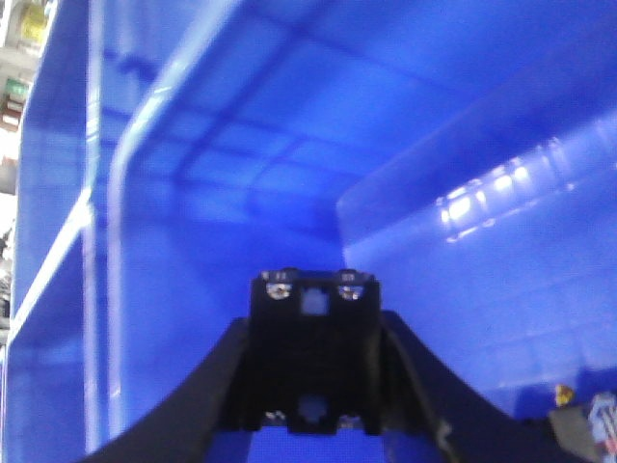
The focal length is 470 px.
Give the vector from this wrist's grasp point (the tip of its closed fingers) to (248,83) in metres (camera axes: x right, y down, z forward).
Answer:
(-0.029, -0.095, 0.103)

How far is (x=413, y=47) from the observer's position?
0.22m

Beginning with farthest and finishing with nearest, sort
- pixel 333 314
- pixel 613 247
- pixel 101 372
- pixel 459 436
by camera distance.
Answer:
pixel 101 372 > pixel 613 247 > pixel 333 314 > pixel 459 436

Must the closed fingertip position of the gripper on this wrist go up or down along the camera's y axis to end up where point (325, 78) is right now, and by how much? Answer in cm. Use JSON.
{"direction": "up", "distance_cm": 9.9}

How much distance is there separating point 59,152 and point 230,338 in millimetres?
748

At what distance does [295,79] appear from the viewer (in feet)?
0.73

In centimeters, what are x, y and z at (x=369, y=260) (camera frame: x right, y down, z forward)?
(4.4, 2.8, 32.5)

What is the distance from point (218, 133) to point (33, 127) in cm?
60.6

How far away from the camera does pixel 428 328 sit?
0.927 feet

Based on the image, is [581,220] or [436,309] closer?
[581,220]

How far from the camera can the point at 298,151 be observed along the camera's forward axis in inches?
11.15

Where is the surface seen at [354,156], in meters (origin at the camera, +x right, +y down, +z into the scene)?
(0.031, -0.041, 0.302)

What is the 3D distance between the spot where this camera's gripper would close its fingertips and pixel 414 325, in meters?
0.19

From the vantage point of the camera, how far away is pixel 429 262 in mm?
286

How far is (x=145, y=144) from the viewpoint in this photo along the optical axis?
0.25 meters

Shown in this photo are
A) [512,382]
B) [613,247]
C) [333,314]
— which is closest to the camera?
[333,314]

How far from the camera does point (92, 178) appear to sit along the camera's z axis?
0.33m

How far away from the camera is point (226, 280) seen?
0.28m

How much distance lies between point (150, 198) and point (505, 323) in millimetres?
204

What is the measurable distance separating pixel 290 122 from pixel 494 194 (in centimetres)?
11.6

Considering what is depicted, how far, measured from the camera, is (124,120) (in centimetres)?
35.1

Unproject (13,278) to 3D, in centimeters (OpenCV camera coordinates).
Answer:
(-39.2, 7.8, 64.4)

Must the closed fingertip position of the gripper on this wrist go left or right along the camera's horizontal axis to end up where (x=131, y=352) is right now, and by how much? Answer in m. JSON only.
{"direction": "left", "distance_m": 0.089}

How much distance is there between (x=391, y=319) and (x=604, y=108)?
172 millimetres

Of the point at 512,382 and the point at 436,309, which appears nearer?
the point at 512,382

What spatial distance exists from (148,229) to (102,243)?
5.9 centimetres
